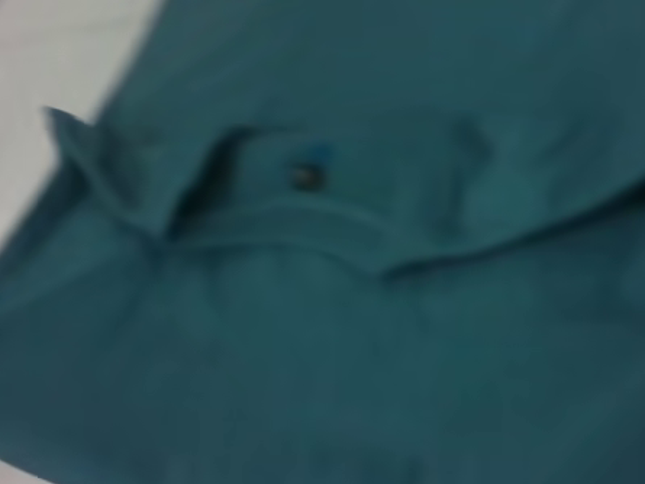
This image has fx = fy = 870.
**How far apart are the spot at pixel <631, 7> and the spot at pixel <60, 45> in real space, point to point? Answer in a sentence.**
I'd say 52.9 centimetres.

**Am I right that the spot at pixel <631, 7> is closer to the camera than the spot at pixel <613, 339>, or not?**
no

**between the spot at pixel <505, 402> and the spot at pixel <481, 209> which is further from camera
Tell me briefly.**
Probably the spot at pixel <481, 209>.

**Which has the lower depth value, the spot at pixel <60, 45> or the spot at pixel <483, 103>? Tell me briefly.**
The spot at pixel <483, 103>.

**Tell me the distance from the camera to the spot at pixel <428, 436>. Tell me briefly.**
About 34.0 centimetres.

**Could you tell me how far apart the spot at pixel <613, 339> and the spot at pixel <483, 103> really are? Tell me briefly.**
About 14.6 centimetres.

